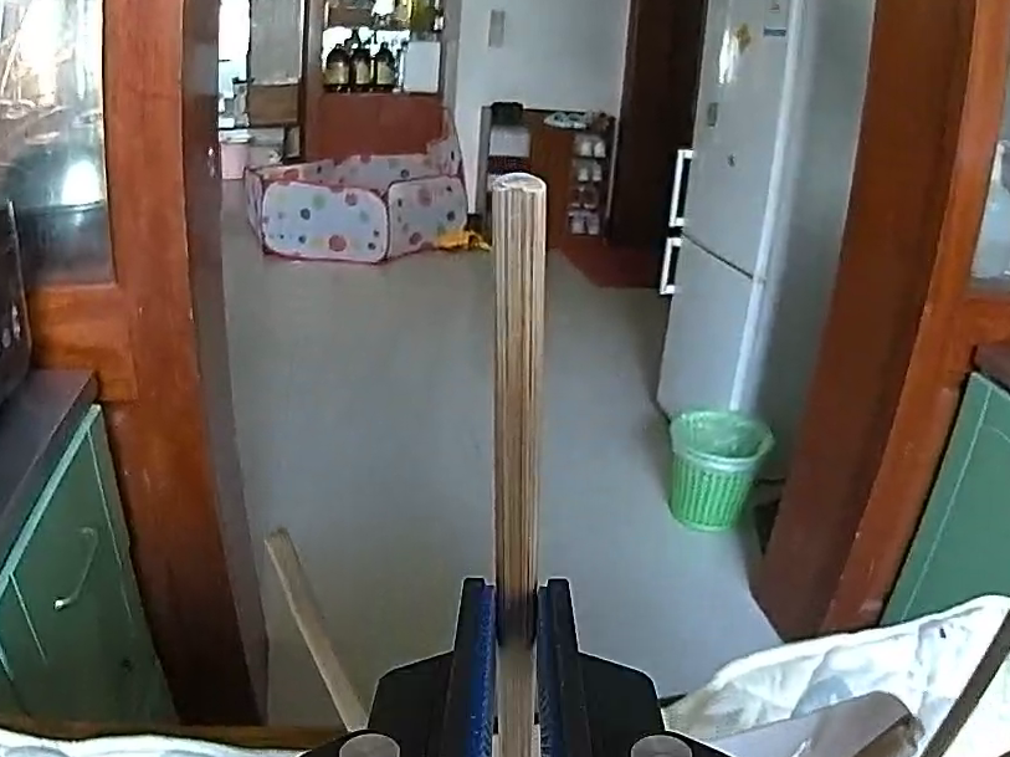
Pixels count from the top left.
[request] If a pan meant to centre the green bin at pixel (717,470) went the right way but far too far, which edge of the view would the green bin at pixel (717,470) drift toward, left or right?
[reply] left
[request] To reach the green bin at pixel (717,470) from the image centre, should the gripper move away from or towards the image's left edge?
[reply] away from
